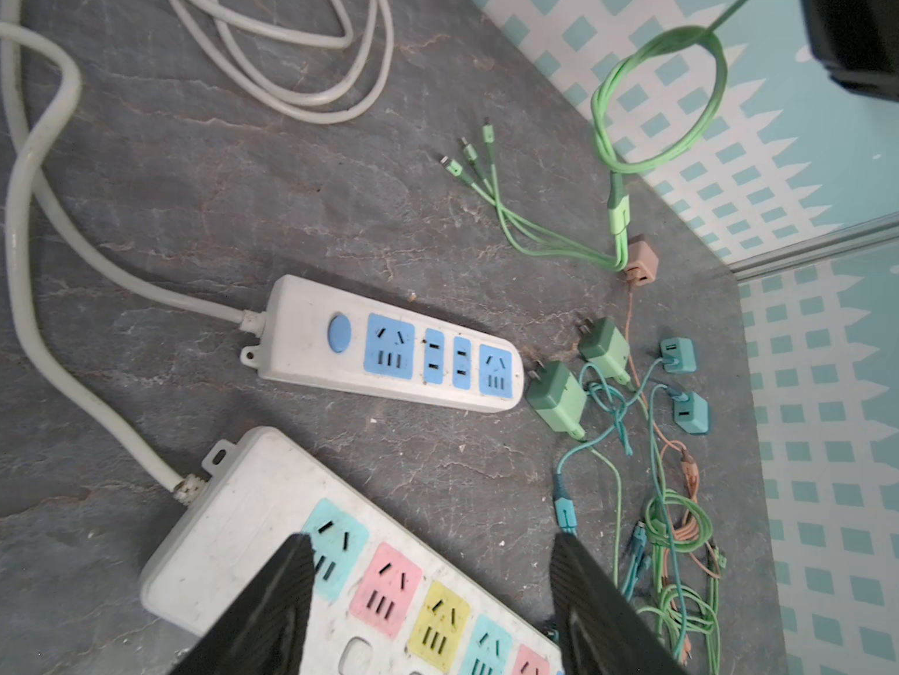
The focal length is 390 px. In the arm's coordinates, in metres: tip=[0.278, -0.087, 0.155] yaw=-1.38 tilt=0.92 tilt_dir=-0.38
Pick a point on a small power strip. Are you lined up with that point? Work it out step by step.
Small power strip: pixel (341, 340)
Going straight down, the gripper lands at: (280, 507)
Error right in the image: about 0.026 m
Error up in the image: about 0.081 m
Image right, in the arm's axes = (cos(yaw), sin(yaw)) = (cos(-1.38), sin(-1.38)) = (0.190, -0.982)
Image up, in the arm's axes = (-sin(yaw), cos(yaw)) = (0.982, 0.190)
Move = error right * image right + error up * image up = 0.026 * (0.190, -0.982) + 0.081 * (0.982, 0.190) = (0.084, -0.010) m
Goal = tip + move = (0.278, -0.087) + (0.084, -0.010) = (0.362, -0.097) m
Distance to move = sqrt(0.084^2 + (-0.010)^2) = 0.085 m
Lined up (within 0.02 m)? 0.085 >= 0.02, so no
